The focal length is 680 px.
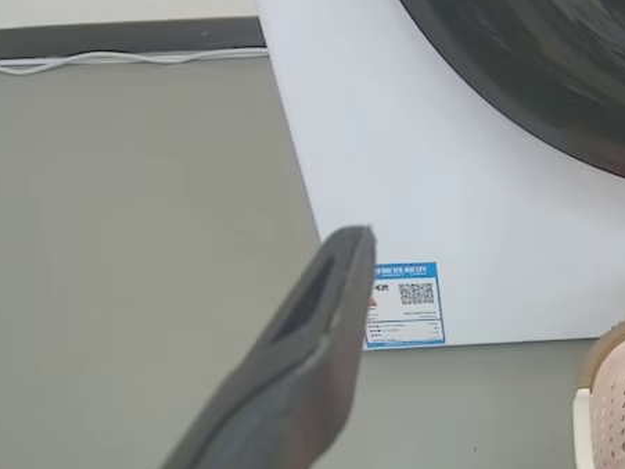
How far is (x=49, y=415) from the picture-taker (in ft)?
2.27

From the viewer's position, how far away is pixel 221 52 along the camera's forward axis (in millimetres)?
1065

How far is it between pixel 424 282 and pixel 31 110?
28.62 inches

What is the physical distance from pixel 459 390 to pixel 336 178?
0.24 metres

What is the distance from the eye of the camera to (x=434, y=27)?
0.33 m

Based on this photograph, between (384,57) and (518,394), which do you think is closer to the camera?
(384,57)

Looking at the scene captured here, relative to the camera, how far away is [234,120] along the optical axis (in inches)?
36.91

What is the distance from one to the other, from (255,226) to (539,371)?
0.35m

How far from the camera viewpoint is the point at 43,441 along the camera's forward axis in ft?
2.22

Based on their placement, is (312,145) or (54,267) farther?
(54,267)

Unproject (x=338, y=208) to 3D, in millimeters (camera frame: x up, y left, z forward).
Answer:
(18, -18, 485)

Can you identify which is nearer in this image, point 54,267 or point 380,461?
point 380,461

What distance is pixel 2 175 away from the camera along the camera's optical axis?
0.96 m

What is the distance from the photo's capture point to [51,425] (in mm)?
684

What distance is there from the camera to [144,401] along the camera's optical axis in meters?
0.68

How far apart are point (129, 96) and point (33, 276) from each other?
1.032 feet

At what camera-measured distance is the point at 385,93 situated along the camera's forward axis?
400 mm

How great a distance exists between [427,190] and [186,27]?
29.36 inches

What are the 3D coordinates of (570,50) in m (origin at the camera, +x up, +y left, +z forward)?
(0.095, -0.129, 0.326)

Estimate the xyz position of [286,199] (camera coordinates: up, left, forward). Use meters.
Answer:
(0.041, 0.028, 0.807)

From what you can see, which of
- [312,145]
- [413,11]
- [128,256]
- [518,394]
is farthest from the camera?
[128,256]

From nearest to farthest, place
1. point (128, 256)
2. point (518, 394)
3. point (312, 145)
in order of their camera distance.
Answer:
point (312, 145), point (518, 394), point (128, 256)

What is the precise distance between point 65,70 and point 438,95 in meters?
0.85
